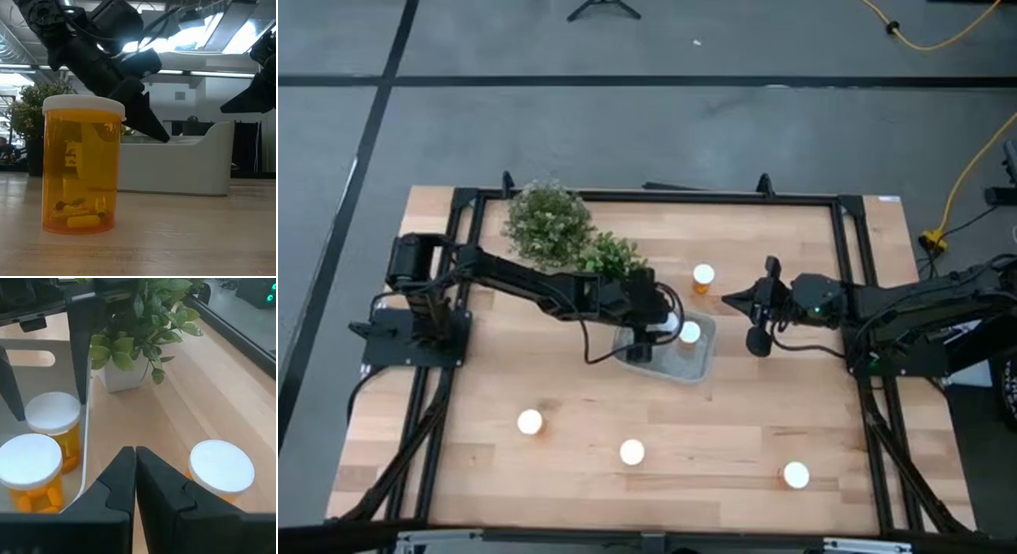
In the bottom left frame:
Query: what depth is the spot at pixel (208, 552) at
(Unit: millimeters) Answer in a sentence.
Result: From where the picture was taken, the spot at pixel (208, 552) is about 46 mm away.
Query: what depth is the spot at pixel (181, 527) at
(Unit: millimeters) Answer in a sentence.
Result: From where the picture was taken, the spot at pixel (181, 527) is about 58 mm away.
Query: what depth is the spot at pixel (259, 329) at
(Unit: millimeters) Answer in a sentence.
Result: From where the picture was taken, the spot at pixel (259, 329) is about 3022 mm away.
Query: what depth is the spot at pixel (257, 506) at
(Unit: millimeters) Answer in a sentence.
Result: From where the picture was taken, the spot at pixel (257, 506) is about 261 mm away.
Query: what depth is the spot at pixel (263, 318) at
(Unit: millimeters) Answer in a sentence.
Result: From where the picture was taken, the spot at pixel (263, 318) is about 3294 mm away.
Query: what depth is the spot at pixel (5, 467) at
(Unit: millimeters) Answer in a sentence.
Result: From where the picture was taken, the spot at pixel (5, 467) is about 172 mm away.
